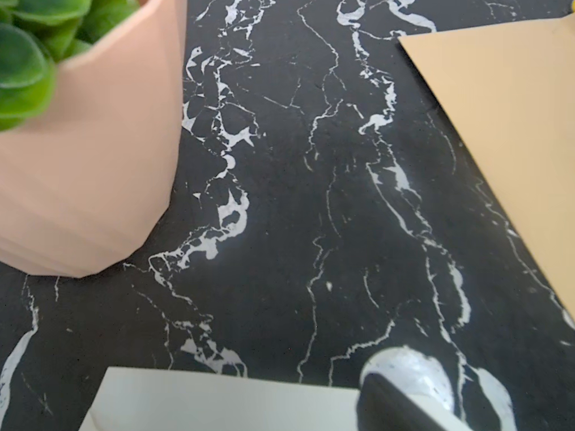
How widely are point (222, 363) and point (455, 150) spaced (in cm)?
16.6

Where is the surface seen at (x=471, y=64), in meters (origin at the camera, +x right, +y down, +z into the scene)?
(0.109, -0.090, 0.275)

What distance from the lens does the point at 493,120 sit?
253 millimetres

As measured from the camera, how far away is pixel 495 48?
0.938ft

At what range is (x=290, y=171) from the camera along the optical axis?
8.65 inches

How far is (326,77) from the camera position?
0.853ft

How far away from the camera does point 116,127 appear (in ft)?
0.325

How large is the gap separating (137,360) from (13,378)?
5.5 cm

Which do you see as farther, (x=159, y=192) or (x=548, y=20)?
(x=548, y=20)

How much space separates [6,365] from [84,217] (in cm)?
8.7

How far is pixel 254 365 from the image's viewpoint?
168 millimetres

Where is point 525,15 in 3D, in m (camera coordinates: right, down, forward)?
(0.156, -0.131, 0.310)

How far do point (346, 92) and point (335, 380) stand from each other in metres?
0.159

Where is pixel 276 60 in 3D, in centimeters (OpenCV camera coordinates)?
(-0.9, -10.0, 26.4)

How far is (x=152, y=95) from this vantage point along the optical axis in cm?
10.8

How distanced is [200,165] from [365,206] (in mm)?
89

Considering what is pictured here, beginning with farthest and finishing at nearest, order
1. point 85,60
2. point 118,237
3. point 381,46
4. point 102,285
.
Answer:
point 381,46
point 102,285
point 118,237
point 85,60

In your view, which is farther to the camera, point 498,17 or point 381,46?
point 498,17

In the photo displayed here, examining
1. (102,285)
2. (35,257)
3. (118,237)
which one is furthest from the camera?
(102,285)

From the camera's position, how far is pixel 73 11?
69mm

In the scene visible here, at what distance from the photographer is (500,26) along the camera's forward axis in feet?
0.978

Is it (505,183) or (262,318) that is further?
(505,183)

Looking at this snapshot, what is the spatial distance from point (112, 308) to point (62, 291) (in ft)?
0.088
